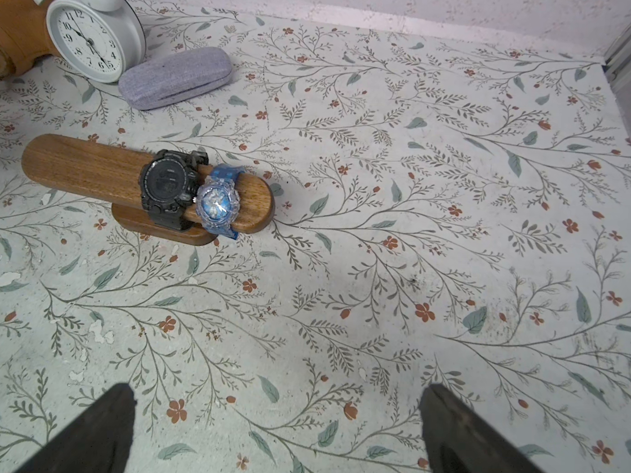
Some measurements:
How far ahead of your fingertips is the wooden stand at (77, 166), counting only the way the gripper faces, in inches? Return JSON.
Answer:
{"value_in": 9.0}
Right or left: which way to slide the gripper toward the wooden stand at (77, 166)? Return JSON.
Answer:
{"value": "left"}
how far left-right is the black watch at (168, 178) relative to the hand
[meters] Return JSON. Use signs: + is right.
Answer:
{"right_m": -0.100}
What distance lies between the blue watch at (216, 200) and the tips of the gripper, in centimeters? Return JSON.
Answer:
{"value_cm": 18.8}
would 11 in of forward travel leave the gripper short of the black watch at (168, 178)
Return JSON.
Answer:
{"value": false}
